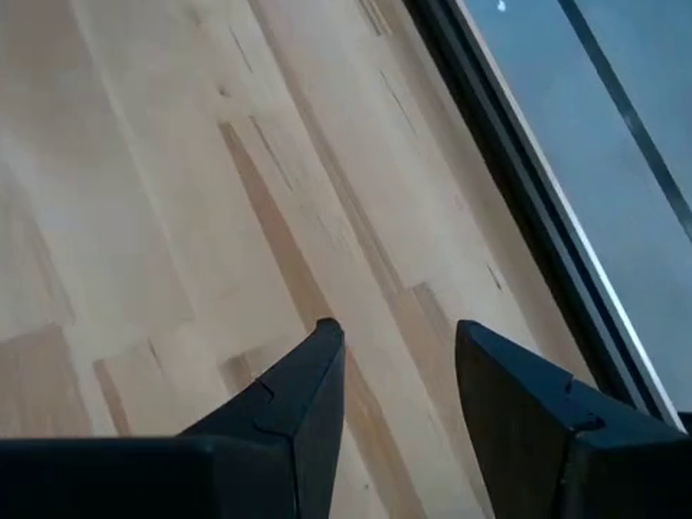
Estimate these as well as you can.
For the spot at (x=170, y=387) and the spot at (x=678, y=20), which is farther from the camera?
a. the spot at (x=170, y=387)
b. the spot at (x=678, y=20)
b.
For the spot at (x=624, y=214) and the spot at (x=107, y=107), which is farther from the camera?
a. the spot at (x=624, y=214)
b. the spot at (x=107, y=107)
a.
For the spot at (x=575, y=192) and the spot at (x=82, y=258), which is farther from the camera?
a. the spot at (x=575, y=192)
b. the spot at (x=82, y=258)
a.
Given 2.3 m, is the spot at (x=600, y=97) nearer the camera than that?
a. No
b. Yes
b.
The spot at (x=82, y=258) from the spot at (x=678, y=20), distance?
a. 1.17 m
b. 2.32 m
b.
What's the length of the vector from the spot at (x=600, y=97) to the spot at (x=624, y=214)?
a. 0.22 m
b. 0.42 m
b.
